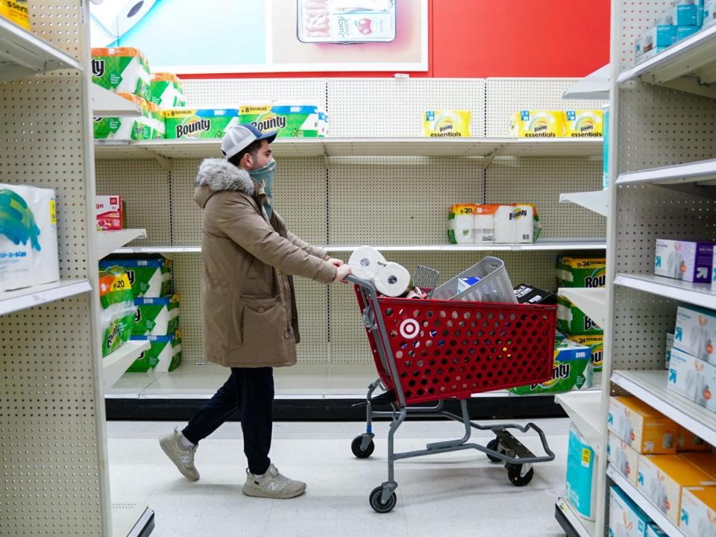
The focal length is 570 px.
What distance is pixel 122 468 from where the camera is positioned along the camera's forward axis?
2.95 metres

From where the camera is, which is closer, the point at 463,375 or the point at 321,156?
the point at 463,375

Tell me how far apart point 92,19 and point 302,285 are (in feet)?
9.01

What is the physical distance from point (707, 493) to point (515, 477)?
1282 millimetres

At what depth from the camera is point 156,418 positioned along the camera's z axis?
362 cm

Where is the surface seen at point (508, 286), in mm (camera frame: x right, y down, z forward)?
(652, 76, 2455)

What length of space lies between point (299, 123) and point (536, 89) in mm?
1874

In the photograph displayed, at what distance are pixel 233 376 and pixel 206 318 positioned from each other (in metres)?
0.31

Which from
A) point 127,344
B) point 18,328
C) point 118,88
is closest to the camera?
point 18,328

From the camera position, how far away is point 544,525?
2.38m

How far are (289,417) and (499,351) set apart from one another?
1.63 m

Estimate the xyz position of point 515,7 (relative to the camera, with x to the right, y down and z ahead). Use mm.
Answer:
(1277, -2116, 4578)

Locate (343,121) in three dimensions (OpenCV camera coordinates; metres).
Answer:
(-0.11, -1.10, 4.23)

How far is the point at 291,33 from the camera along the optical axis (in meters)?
4.53

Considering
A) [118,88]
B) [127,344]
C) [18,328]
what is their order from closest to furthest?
[18,328] → [127,344] → [118,88]

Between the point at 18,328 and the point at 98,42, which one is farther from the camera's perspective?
the point at 98,42

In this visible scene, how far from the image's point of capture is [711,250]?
1.63 m

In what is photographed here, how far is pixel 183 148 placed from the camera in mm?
3797

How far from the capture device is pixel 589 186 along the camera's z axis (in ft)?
14.1

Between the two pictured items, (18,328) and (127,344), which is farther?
(127,344)

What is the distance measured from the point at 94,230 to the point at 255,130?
96 centimetres

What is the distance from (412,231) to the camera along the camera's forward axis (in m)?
4.29

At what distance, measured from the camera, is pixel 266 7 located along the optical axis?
4520 millimetres
